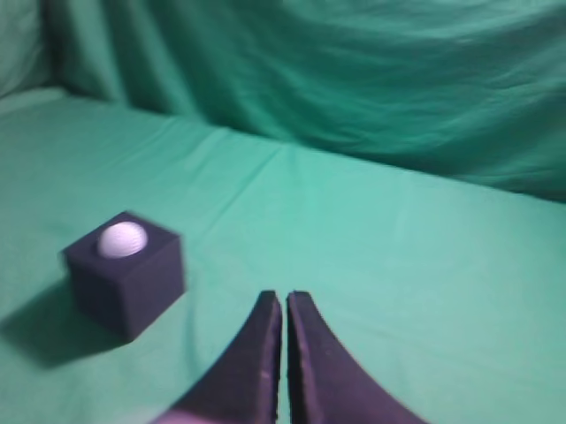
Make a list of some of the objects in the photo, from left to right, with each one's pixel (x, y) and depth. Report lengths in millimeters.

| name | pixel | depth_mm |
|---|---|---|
| white ball | [123, 239] | 414 |
| black box | [125, 296] | 397 |

